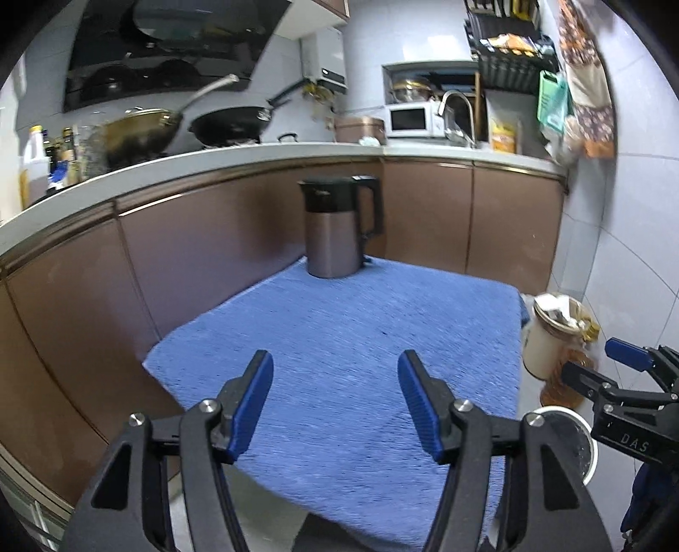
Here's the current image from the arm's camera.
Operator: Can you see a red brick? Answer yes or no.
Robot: no
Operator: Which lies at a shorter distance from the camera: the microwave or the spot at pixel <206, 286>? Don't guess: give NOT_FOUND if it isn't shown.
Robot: The spot at pixel <206, 286> is nearer the lens.
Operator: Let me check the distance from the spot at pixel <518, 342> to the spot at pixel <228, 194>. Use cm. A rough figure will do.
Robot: Best guess: 65 centimeters.
